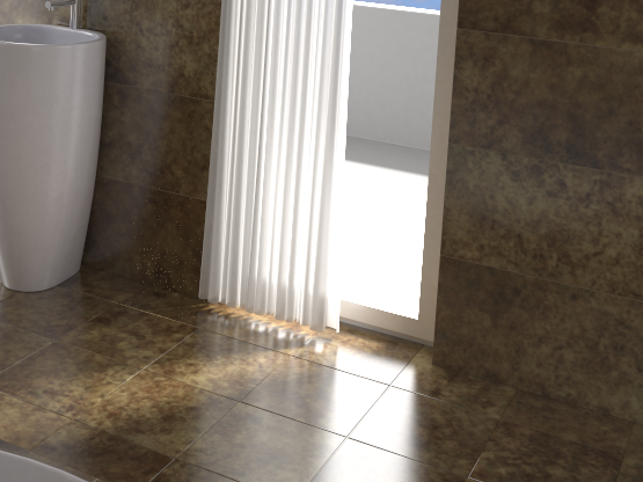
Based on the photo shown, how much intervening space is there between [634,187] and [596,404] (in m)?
0.66

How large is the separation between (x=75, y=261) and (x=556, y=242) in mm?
1722

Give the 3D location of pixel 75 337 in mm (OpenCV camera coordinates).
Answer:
(-787, 300, 3363)

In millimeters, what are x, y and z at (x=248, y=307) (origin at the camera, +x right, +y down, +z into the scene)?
(-249, 215, 3567)

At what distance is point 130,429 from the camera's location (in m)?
2.91

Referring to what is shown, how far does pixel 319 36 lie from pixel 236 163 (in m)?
0.53

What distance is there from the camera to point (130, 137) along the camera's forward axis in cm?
366

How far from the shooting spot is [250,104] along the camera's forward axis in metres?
3.36

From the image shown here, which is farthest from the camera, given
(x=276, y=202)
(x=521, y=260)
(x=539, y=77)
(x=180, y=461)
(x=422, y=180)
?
(x=422, y=180)

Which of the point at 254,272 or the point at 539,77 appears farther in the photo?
the point at 254,272

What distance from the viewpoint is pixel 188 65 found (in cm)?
347

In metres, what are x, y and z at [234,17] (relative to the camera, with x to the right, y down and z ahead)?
(-0.29, -0.73, 3.32)

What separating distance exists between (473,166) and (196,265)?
3.62 feet

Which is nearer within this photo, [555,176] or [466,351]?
[555,176]

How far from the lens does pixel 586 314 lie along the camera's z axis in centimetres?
314

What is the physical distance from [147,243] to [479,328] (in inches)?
48.2

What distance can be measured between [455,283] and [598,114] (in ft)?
2.31

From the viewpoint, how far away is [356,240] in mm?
4467

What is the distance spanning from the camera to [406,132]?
5.98 meters

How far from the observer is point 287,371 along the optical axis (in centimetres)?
328

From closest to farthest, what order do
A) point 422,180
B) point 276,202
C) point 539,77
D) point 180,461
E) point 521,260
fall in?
point 180,461 → point 539,77 → point 521,260 → point 276,202 → point 422,180

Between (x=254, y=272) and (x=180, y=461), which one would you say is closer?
(x=180, y=461)

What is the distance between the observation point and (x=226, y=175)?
3505 mm
